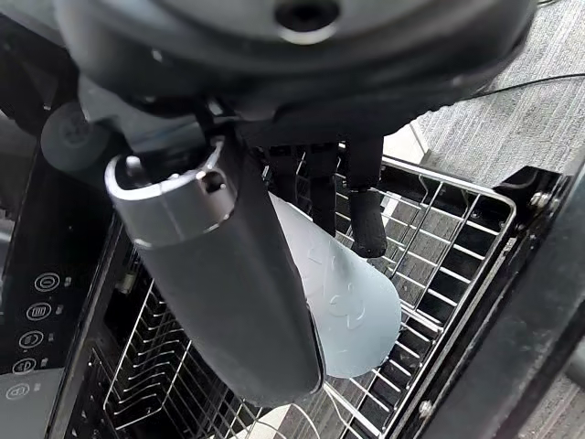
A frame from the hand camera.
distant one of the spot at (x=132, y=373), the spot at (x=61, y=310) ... The spot at (x=132, y=373)
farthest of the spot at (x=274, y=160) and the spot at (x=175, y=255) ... The spot at (x=274, y=160)
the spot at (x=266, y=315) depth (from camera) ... 7 centimetres
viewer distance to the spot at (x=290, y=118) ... 7 centimetres
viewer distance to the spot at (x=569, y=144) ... 60 centimetres
